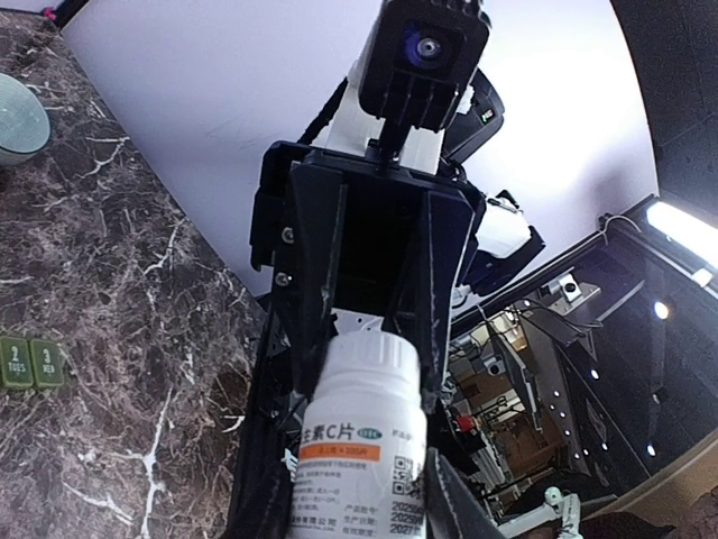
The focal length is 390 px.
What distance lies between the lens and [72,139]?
409 millimetres

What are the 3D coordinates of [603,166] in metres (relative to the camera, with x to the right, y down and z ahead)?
(0.547, -0.225, 0.688)

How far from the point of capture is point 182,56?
571 millimetres

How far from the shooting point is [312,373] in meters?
0.099

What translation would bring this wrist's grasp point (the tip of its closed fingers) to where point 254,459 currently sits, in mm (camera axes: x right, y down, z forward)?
(-126, 189, 354)

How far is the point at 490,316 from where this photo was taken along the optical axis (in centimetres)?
81.5

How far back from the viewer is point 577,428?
452.2 centimetres

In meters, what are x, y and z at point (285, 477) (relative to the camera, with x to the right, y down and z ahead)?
(-0.015, 0.050, 0.083)

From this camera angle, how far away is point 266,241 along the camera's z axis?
174 millimetres

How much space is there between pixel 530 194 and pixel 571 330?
28.2 centimetres

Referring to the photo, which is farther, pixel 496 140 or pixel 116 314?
pixel 496 140

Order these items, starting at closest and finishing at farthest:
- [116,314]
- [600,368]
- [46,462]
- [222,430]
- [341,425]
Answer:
[341,425] → [46,462] → [116,314] → [222,430] → [600,368]

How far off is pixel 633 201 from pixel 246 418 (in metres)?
0.918

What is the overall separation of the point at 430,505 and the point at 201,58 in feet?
2.351

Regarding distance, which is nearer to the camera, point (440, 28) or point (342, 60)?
point (440, 28)

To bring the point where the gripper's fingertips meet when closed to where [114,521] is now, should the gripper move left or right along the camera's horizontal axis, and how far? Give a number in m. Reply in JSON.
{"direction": "left", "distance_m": 0.195}

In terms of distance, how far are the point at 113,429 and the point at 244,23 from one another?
63.5 centimetres

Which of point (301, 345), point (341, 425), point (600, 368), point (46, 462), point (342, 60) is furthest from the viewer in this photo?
point (600, 368)

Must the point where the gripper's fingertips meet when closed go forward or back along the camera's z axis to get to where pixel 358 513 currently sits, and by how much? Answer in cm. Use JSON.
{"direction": "back", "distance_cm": 2.5}

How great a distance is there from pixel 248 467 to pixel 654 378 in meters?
4.579

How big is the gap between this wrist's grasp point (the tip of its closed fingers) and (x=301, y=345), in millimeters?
39

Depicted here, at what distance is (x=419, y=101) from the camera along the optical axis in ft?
0.399

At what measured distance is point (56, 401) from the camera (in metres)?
0.245

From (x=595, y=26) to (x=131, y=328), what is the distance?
36.60 inches

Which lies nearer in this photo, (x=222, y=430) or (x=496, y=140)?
(x=222, y=430)

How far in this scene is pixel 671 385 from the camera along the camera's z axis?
2.964m

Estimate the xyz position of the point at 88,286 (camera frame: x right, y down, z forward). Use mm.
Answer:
(-278, 17, 344)
